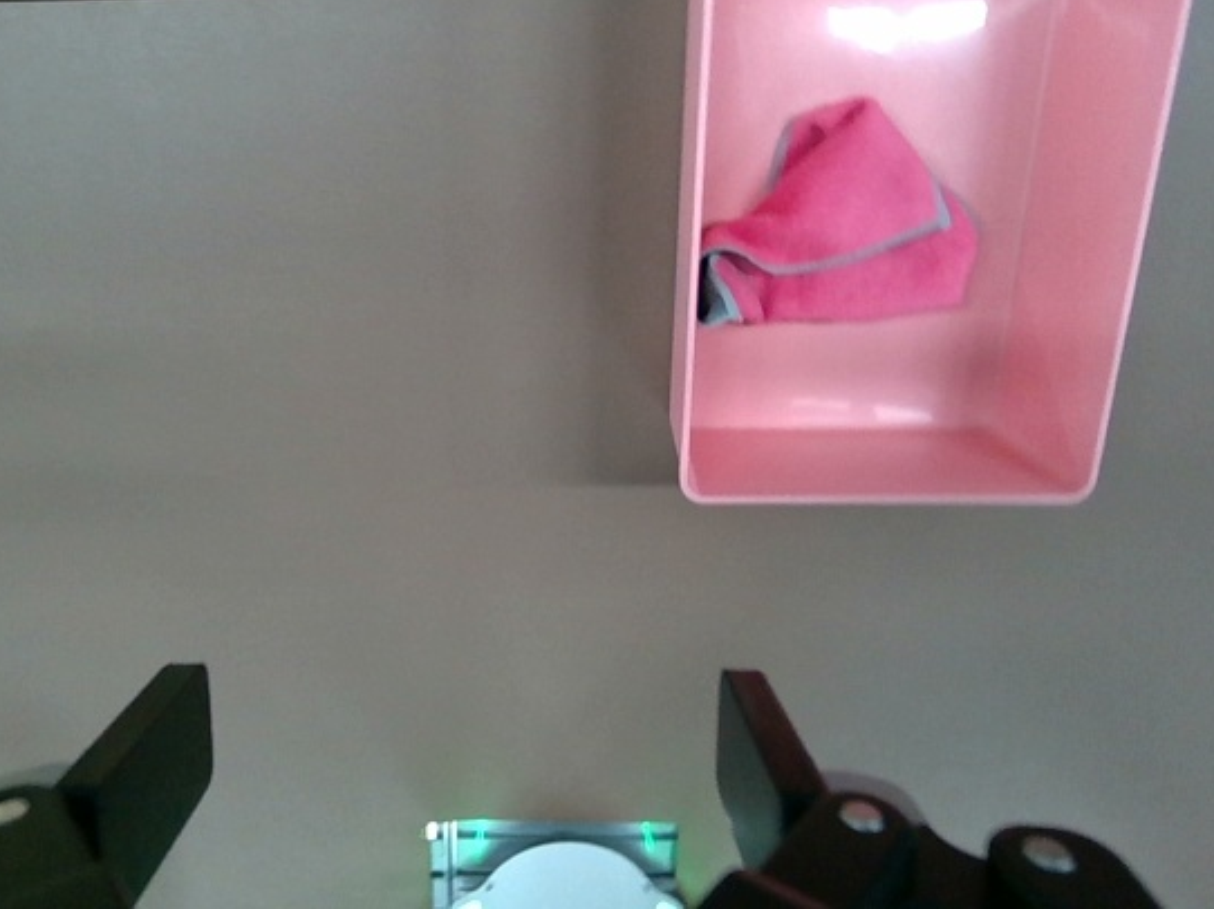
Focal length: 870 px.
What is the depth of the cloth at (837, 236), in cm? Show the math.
Actual size ≈ 13.2 cm
Endpoints: (834, 104), (839, 319)
Size in the image = √((839 - 834)² + (319 - 104)²) = 215 px
Depth = focal length × actual size / size in the image = 870 × 13.2 / 215 = 53.4 cm
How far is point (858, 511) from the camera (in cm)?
60.8
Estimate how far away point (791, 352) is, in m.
0.58
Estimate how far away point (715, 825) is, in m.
0.68
